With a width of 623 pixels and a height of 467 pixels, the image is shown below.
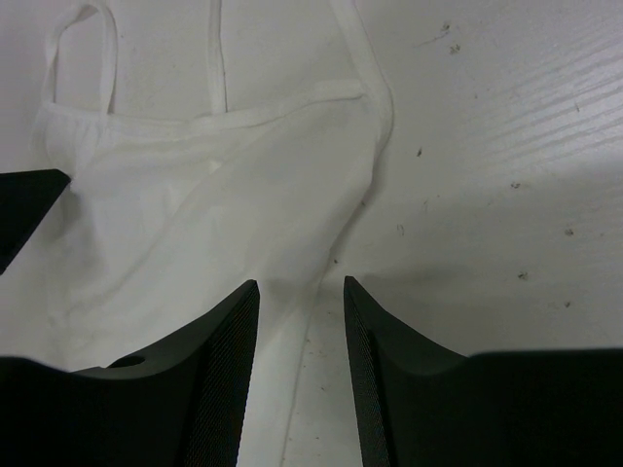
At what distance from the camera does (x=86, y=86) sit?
271 mm

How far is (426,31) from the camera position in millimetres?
133

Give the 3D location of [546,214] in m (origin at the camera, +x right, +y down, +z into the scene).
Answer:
(0.073, -0.007, 0.119)

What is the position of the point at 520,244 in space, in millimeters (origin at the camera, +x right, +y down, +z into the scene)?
(68, 3, 125)

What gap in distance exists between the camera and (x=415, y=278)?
147 millimetres

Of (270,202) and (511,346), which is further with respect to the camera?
(270,202)

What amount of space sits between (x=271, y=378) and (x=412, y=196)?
121mm

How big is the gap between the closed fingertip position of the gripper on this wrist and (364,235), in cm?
3.4

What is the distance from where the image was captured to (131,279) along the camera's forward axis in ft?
0.878

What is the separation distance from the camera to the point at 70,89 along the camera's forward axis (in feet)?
0.933

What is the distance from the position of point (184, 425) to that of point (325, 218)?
11.4 centimetres

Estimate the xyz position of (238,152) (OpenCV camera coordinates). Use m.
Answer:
(-0.037, -0.043, 0.192)

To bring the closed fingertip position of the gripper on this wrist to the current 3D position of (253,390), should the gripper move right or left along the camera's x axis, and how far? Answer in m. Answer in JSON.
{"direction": "left", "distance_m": 0.028}

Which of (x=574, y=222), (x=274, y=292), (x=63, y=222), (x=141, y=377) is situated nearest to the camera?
(x=141, y=377)

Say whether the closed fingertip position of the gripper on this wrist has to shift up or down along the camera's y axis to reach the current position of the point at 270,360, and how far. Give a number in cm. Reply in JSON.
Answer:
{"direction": "down", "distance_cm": 4.5}

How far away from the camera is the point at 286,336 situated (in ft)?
0.623

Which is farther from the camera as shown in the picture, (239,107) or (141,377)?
(239,107)

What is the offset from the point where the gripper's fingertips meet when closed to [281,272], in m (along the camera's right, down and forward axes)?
(-0.010, -0.002, 0.037)

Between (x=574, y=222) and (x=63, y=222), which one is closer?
(x=574, y=222)

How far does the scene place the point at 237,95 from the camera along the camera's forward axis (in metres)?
0.188

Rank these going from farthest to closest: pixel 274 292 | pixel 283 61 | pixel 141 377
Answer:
pixel 274 292 → pixel 283 61 → pixel 141 377

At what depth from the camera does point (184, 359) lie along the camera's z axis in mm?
75

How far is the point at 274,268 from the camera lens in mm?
189

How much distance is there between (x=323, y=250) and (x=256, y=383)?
0.090m

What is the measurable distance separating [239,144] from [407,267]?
4.03 inches

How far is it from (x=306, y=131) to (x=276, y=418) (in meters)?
0.147

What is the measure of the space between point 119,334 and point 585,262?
295 millimetres
